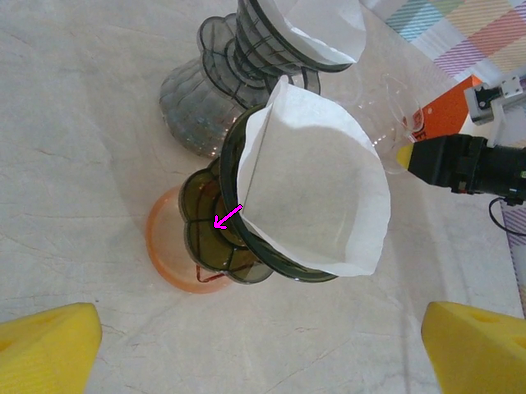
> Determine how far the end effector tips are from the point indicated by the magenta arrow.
5.4 inches
